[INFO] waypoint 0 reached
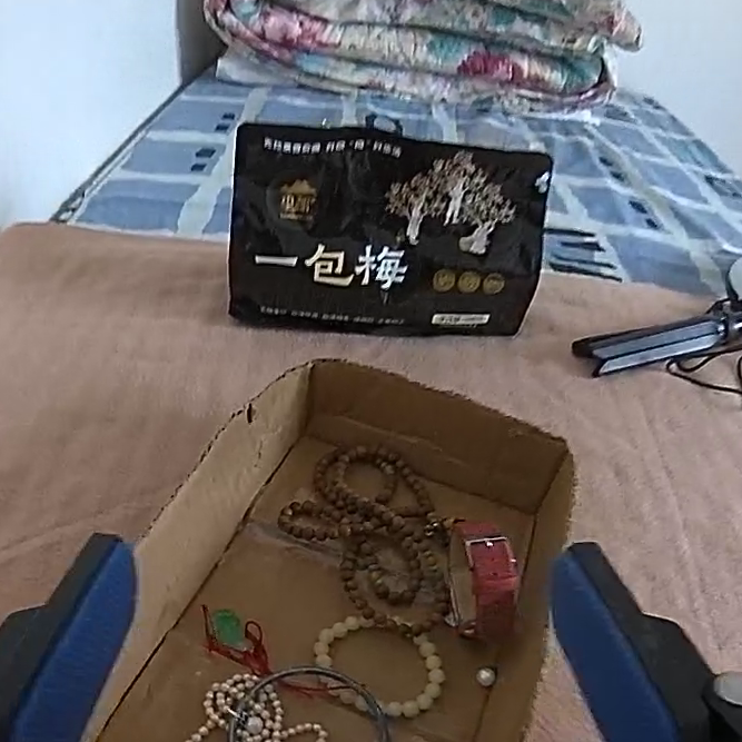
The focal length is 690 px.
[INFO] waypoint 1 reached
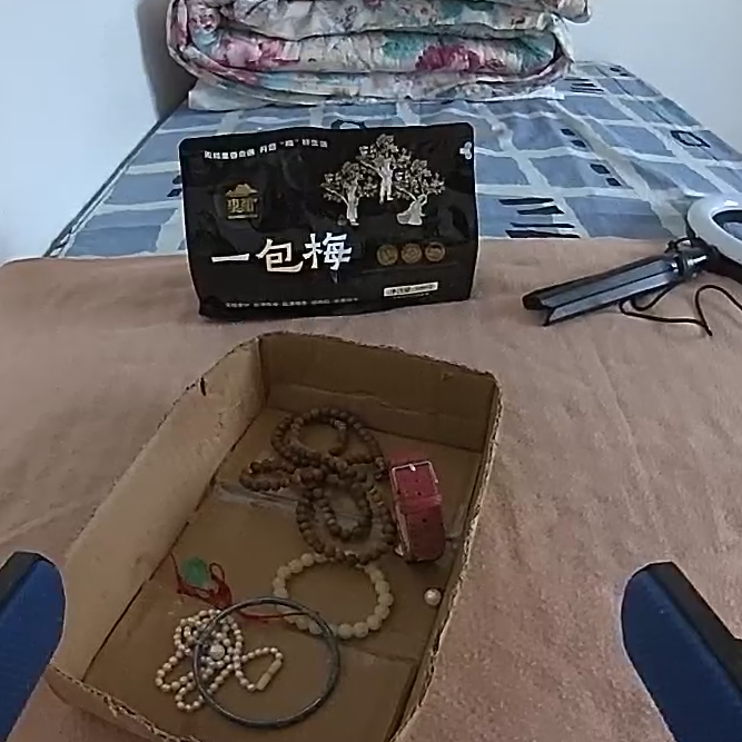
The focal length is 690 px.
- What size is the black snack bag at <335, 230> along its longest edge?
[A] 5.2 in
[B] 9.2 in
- B
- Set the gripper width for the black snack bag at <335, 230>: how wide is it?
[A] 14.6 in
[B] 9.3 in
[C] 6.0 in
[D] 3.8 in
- C
